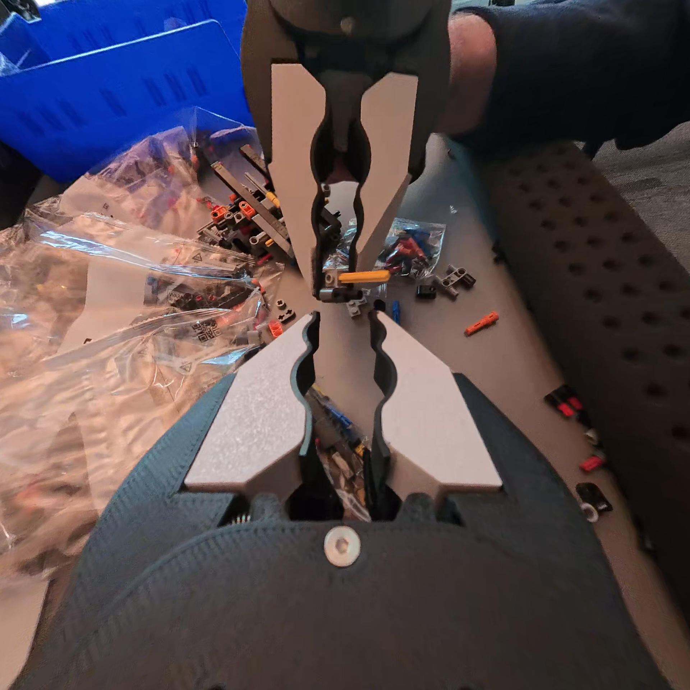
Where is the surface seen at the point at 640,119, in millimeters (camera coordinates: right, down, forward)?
(254, -195, 250)

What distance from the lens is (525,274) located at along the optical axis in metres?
0.208

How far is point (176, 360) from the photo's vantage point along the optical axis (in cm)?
20.0

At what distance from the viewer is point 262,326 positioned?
0.672ft

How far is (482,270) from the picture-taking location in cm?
23.1

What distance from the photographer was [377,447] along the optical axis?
73 millimetres

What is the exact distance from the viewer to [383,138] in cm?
13.3

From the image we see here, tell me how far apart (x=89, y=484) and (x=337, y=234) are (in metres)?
0.243

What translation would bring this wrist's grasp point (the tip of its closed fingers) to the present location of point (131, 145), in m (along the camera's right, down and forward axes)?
(-0.221, -0.192, 0.149)

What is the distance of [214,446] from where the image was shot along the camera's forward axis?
0.070m

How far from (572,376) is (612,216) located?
13.2 centimetres

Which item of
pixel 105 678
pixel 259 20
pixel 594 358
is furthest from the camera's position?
pixel 594 358

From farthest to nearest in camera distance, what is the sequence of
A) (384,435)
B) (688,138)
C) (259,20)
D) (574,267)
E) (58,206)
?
1. (688,138)
2. (58,206)
3. (574,267)
4. (259,20)
5. (384,435)

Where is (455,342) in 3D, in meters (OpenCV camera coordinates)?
(0.079, -0.002, 0.208)

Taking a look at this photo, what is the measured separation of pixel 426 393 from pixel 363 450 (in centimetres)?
9.9

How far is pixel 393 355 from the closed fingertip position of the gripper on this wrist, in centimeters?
5.6

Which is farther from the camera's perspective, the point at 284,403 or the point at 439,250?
the point at 439,250

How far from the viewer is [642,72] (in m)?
0.222

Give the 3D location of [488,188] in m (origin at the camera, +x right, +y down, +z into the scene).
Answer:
(0.121, -0.132, 0.244)

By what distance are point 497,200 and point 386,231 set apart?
0.494 feet

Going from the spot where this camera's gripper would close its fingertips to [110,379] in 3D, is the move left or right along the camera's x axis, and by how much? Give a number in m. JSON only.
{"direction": "left", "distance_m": 0.142}

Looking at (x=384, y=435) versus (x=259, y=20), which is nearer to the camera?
(x=384, y=435)

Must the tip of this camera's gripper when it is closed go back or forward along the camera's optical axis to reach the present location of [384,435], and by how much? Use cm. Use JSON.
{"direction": "back", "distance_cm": 7.9}

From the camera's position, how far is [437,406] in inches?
3.21

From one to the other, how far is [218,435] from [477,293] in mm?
210

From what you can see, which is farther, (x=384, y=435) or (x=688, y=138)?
(x=688, y=138)

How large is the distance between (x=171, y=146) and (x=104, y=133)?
12.3 centimetres
